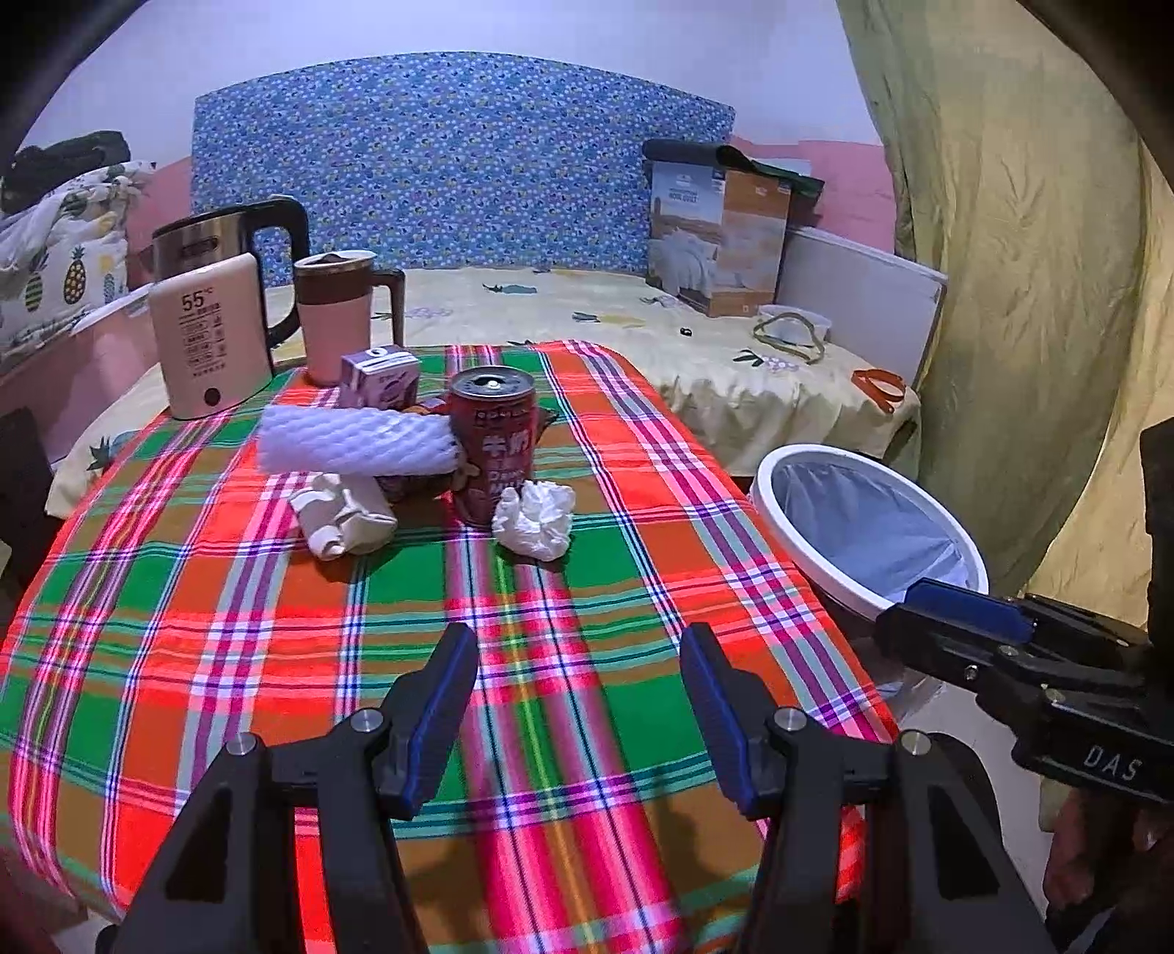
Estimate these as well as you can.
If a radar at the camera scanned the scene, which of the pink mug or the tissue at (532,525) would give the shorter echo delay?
The tissue

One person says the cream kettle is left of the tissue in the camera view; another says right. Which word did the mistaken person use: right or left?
Right

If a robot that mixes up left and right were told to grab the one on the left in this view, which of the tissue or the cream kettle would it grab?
The tissue

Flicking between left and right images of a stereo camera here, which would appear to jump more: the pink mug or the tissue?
The tissue

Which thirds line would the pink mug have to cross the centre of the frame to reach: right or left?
Right

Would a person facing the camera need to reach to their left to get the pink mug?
No

